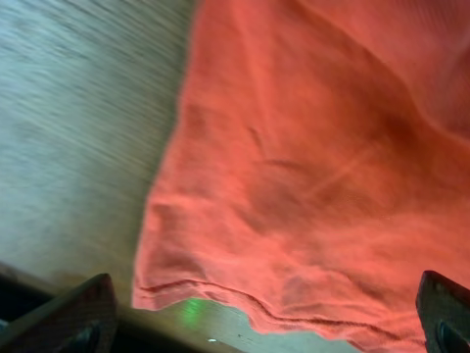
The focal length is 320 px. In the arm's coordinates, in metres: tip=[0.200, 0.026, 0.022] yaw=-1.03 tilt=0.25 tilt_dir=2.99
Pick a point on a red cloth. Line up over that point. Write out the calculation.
Red cloth: pixel (373, 158)
Going straight down, the gripper lands at: (281, 216)
Error right in the image ≈ 0.028 m
Error up in the image ≈ 0.030 m
Image right, in the arm's axes = (cos(yaw), sin(yaw)) = (cos(-1.03), sin(-1.03)) = (0.515, -0.857)
Image up, in the arm's axes = (-sin(yaw), cos(yaw)) = (0.857, 0.515)
Move = error right × image right + error up × image up = 0.028 × (0.515, -0.857) + 0.030 × (0.857, 0.515) = (0.040, -0.009) m
New position = tip + move = (0.200, 0.026) + (0.040, -0.009) = (0.240, 0.017) m
Length of the move = √(0.040² + (-0.009)²) = 0.041 m
Lined up before the move (within 0.02 m)? 0.041 ≥ 0.02, so no
